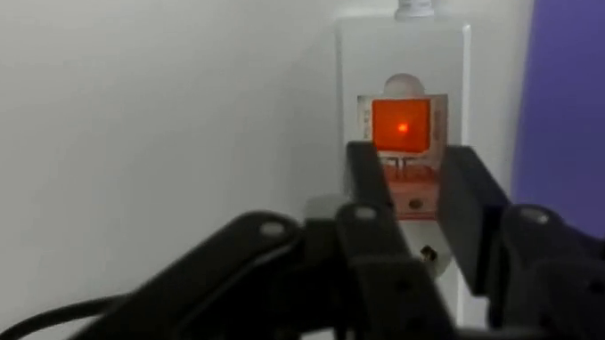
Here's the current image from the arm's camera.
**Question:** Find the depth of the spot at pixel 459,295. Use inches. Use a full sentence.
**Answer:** The range from the camera to the spot at pixel 459,295 is 11.4 in.

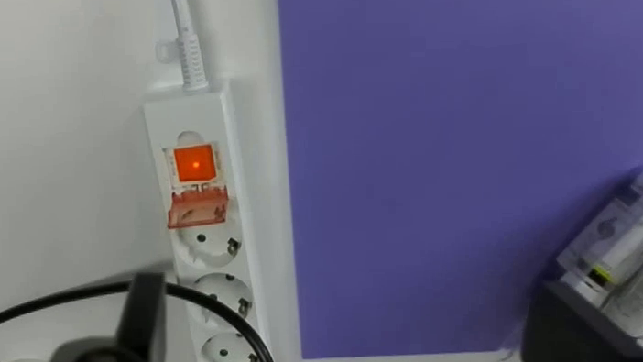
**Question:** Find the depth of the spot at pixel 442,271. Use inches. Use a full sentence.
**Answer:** The range from the camera to the spot at pixel 442,271 is 17.6 in.

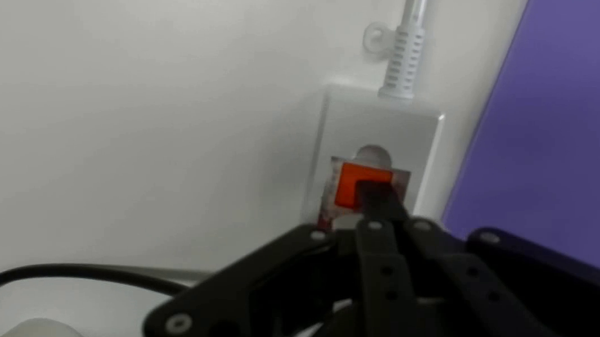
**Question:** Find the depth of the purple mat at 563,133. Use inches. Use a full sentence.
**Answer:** The range from the camera to the purple mat at 563,133 is 7.5 in.

